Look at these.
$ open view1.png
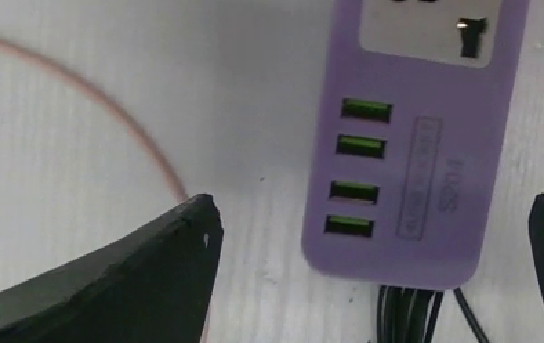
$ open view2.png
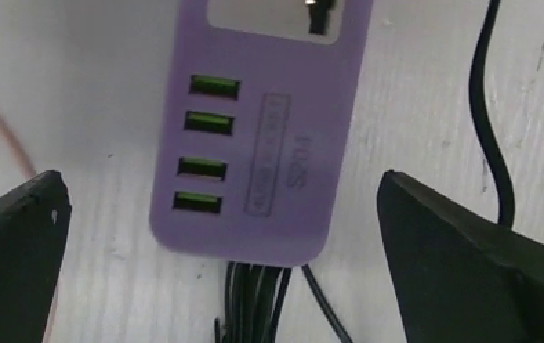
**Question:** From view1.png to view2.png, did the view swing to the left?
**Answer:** no

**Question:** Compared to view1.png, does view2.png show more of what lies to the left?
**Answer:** no

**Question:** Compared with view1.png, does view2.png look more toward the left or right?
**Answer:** right

